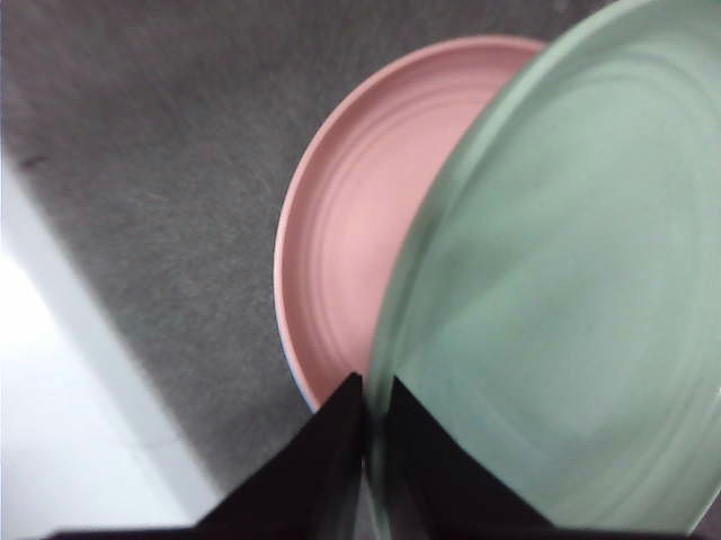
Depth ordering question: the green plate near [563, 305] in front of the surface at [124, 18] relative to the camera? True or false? True.
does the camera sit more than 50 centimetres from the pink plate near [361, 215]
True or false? False.
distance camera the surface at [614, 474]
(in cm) Approx. 18.9 centimetres.
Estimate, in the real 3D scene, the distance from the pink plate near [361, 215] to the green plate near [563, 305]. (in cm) Approx. 10.3 centimetres.
